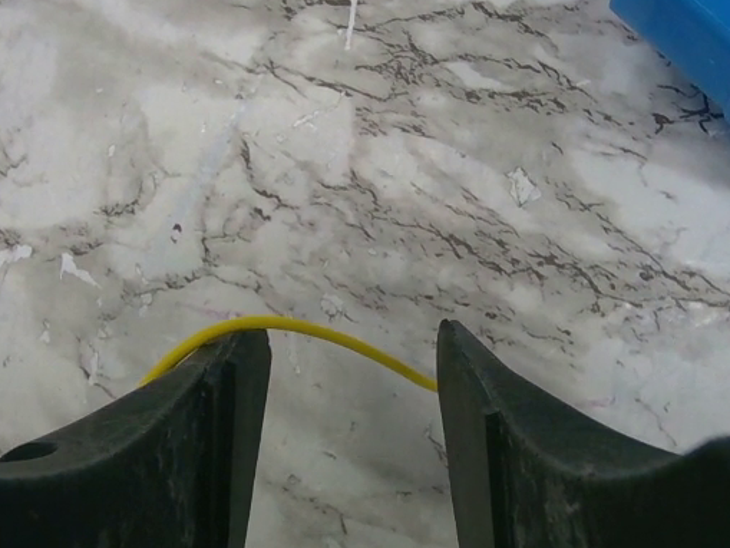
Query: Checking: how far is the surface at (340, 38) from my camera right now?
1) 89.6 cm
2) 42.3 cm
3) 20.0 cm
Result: 3
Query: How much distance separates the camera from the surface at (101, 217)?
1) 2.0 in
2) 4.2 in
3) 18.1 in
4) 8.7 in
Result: 4
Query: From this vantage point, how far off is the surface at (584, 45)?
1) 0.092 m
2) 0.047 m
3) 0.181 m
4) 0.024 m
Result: 3
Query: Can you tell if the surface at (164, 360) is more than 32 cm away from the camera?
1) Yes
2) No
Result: 2
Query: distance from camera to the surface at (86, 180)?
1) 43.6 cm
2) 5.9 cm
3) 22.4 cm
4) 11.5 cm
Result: 3
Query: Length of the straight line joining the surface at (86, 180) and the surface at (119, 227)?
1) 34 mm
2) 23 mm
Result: 2
